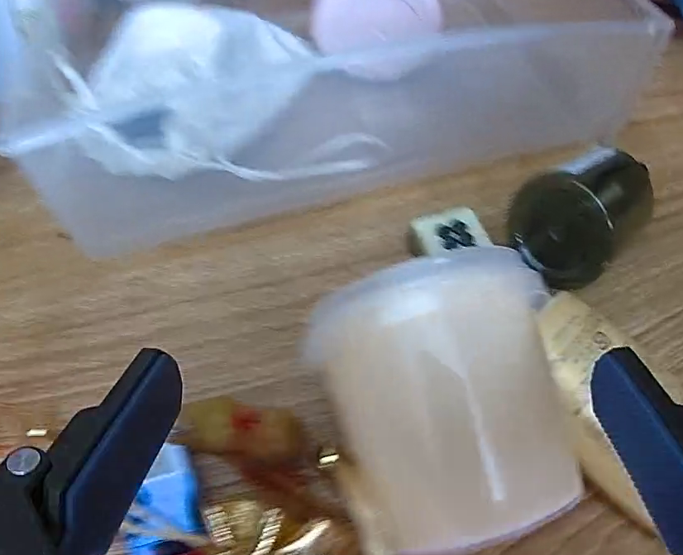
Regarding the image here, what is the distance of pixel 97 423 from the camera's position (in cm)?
8.2

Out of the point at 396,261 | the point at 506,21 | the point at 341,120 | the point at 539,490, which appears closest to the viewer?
the point at 539,490

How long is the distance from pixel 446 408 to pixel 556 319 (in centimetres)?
6.4

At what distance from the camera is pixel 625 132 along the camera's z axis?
23.3 centimetres

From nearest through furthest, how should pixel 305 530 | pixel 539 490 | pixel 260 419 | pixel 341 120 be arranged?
pixel 539 490, pixel 305 530, pixel 260 419, pixel 341 120

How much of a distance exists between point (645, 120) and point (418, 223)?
16.6 centimetres

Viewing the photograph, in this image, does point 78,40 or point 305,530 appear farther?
point 78,40

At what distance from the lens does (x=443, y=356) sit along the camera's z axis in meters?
0.109

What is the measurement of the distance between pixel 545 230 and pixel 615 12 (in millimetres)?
121

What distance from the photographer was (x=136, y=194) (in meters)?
0.165

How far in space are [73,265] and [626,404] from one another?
0.645 feet

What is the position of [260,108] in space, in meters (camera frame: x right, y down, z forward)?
(-0.025, -0.051, 0.147)

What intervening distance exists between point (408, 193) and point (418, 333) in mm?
109

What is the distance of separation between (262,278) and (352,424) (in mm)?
85

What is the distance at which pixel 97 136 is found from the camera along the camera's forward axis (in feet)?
0.440

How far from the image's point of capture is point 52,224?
19.9 centimetres

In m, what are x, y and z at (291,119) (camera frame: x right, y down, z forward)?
(-0.017, -0.050, 0.157)

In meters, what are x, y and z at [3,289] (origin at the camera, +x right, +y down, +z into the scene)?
(-0.144, 0.010, 0.182)

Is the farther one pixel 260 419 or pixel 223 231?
pixel 223 231

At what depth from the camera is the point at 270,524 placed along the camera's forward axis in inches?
4.72

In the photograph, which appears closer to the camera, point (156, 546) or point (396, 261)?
point (156, 546)

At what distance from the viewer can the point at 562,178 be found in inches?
5.86

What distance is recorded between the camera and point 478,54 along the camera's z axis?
0.152 m
